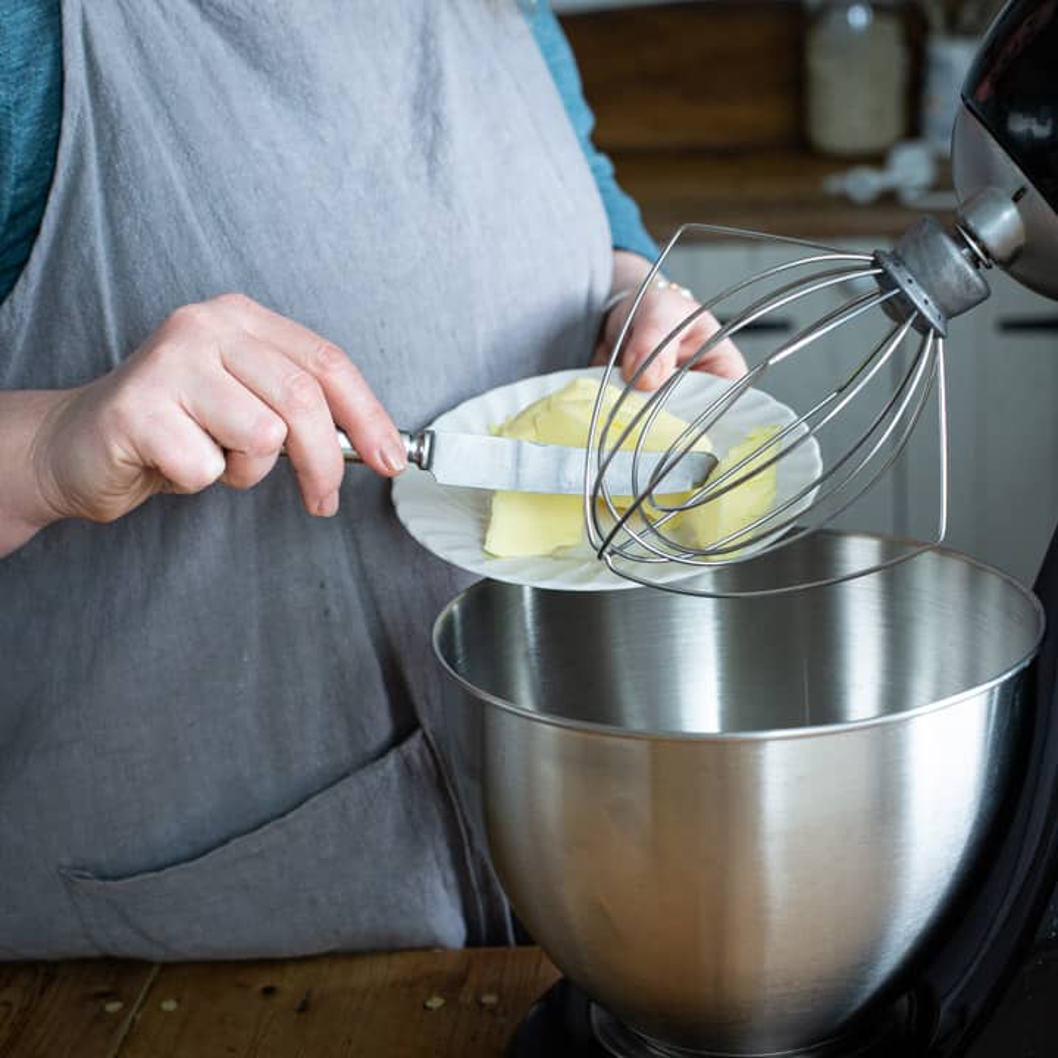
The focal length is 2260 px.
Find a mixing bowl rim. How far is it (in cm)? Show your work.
Location: (766, 731)
Endpoints: (462, 686), (1035, 656)
Size in the image = √((1035 - 462)² + (686 - 656)²) = 574 px
Actual size ≈ 18.6 cm
Distance from the camera = focal length · actual size / size in the image = 2260 · 18.6 / 574 = 73.2 cm
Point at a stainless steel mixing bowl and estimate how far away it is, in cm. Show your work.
Location: (739, 781)
Endpoints: (488, 838), (1017, 719)
Size in the image = √((1017 - 488)² + (838 - 719)²) = 542 px
Actual size ≈ 18.6 cm
Distance from the camera = focal length · actual size / size in the image = 2260 · 18.6 / 542 = 77.6 cm
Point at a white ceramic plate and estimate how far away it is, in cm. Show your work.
Location: (575, 565)
Endpoints: (401, 520), (813, 441)
Size in the image = √((813 - 401)² + (520 - 441)²) = 420 px
Actual size ≈ 17.5 cm
Distance from the camera = focal length · actual size / size in the image = 2260 · 17.5 / 420 = 94.2 cm
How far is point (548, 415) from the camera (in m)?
0.92
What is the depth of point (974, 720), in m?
0.75
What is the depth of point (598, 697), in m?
0.94
